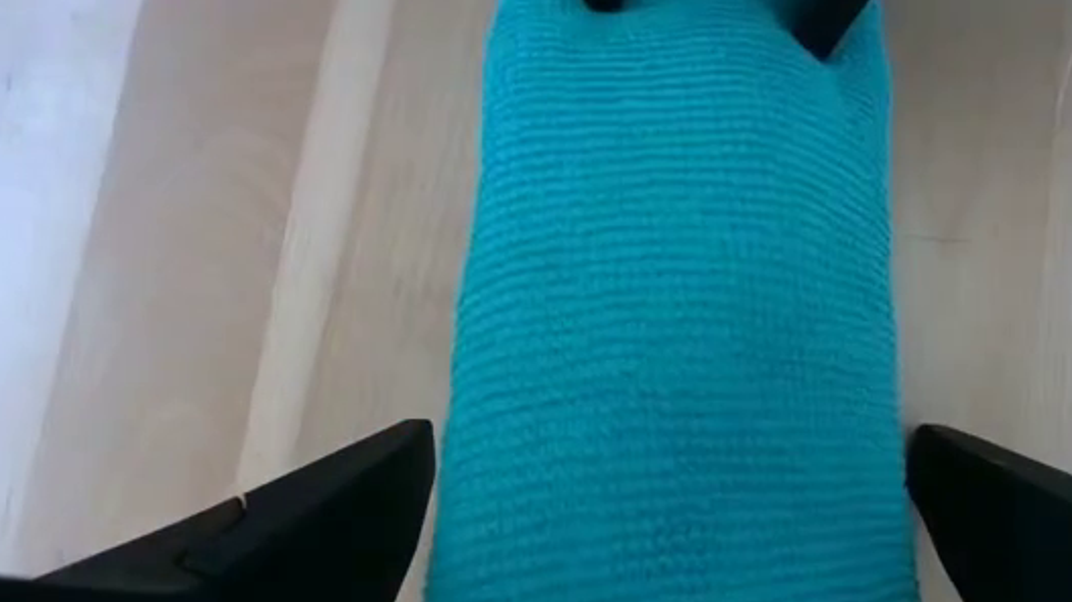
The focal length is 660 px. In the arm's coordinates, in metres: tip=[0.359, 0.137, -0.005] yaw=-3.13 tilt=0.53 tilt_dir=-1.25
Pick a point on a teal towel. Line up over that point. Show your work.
Teal towel: at (674, 554)
Going straight down, the gripper lands at: (678, 450)
Error right in the picture ≈ 0.001 m
Error up in the picture ≈ -0.013 m
Picture right, in the arm's axes = (cos(yaw), sin(yaw)) = (cos(-3.13), sin(-3.13)) = (-1.000, -0.012)
Picture up, in the arm's axes = (-sin(yaw), cos(yaw)) = (0.012, -1.000)
Move = error right × picture right + error up × picture up = 0.001 × (-1.000, -0.012) + (-0.013) × (0.012, -1.000) = (-0.001, 0.013) m
New position = tip + move = (0.359, 0.137) + (-0.001, 0.013) = (0.358, 0.150) m
Length of the move = √((-0.001)² + 0.013²) = 0.013 m
Lined up to begin with (within 0.02 m)? 0.013 < 0.02, so yes
